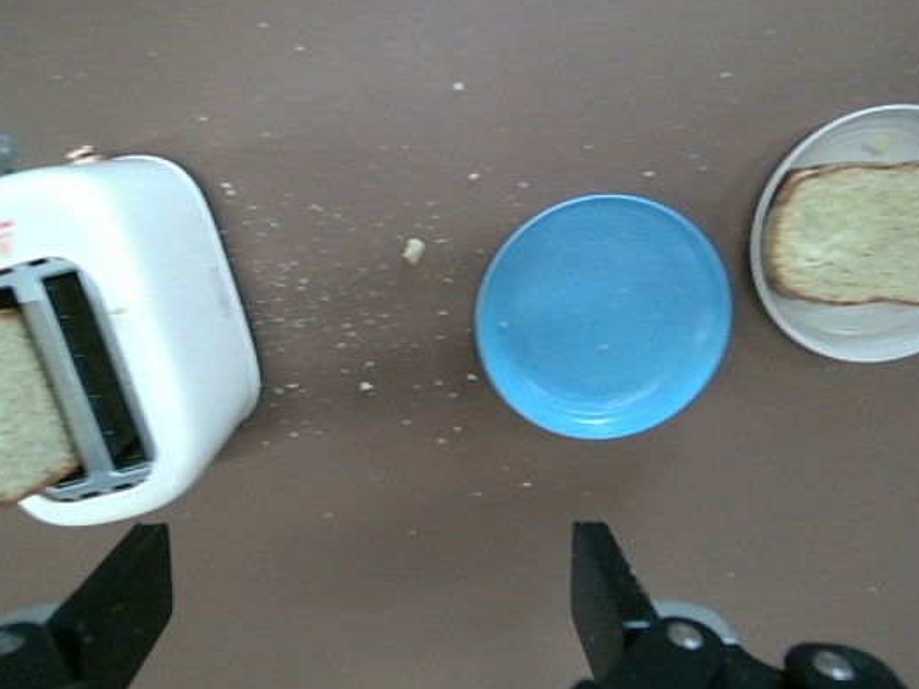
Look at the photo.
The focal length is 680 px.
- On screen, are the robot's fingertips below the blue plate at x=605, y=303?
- yes
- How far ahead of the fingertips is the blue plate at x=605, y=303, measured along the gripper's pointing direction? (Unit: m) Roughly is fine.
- about 0.39 m
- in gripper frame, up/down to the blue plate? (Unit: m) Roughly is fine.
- up: 0.01 m
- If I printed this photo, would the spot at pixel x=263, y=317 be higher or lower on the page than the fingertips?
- higher
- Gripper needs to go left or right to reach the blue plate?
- right
